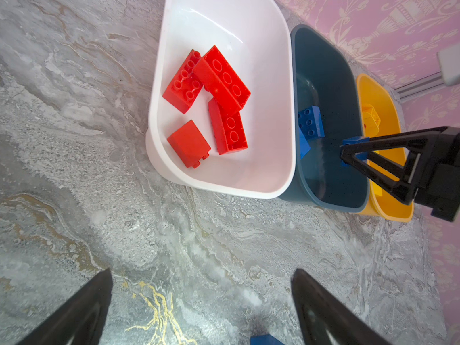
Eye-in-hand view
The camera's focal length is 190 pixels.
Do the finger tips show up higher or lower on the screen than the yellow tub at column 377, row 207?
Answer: lower
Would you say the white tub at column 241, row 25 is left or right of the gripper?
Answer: right
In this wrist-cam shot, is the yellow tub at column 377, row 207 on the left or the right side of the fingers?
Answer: right
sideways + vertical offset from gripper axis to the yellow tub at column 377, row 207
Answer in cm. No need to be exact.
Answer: right 27 and down 9
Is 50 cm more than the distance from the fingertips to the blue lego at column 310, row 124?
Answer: yes
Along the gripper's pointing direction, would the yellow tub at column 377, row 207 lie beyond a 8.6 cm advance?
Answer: yes
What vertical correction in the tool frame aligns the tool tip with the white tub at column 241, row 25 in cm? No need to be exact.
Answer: up 13
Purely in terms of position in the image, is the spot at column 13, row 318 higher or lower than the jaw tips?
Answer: lower
